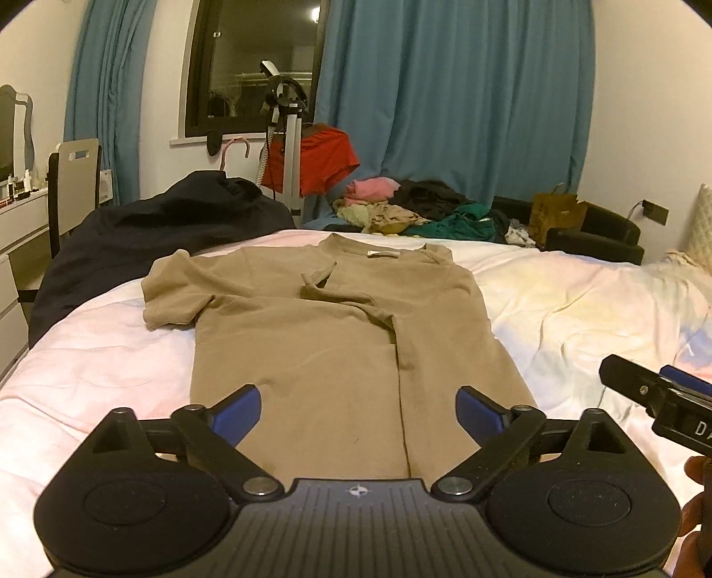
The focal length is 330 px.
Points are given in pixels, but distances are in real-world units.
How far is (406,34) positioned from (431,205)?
2.994 feet

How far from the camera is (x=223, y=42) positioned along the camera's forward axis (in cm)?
122.3

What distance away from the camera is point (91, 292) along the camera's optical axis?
0.37 metres

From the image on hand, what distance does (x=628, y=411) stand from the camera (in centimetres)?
27.2

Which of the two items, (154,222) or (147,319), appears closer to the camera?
(147,319)

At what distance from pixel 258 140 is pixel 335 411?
156.7 centimetres

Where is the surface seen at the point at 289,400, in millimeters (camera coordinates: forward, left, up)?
(270, 60, -76)

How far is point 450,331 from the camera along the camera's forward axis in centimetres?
37.3

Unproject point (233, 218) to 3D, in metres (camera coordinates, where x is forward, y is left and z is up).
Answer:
(0.534, 0.219, 0.162)

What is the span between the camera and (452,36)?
3.871 feet

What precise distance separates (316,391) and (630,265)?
1.02 metres

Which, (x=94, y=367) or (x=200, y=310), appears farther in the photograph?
(x=200, y=310)

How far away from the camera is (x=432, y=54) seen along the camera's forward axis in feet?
4.04

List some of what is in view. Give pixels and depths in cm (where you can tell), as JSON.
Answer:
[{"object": "stand", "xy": [292, 155], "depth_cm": 99.3}, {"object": "white bed", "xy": [579, 307], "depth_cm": 52.8}, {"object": "white dresser", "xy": [18, 249]}, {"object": "tan T-shirt", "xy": [329, 338], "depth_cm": 34.2}]

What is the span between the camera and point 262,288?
412 mm

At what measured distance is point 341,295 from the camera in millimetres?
400

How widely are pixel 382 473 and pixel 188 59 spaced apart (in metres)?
1.92

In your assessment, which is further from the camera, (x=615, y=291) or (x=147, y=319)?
(x=615, y=291)
